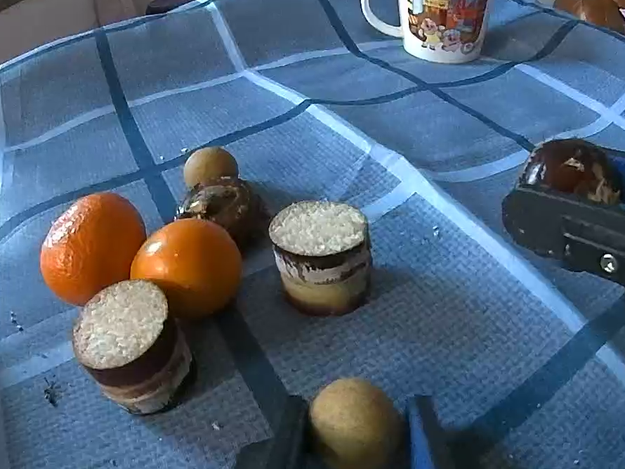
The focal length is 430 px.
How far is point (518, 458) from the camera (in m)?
0.116
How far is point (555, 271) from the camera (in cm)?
16.4
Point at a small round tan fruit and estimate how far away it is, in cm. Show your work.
Position in the image: (356, 437)
Edges: (321, 450), (392, 403)
Apparent size = √((392 - 321)² + (450 - 403)²) = 85 px
True size ≈ 2.2 cm
Depth = focal length · true size / apparent size = 430 · 2.2 / 85 = 11.1 cm
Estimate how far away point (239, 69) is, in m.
0.308
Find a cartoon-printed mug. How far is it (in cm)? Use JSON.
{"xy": [444, 3], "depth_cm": 28.5}
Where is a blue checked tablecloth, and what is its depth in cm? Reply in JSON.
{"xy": [419, 108], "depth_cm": 26.4}
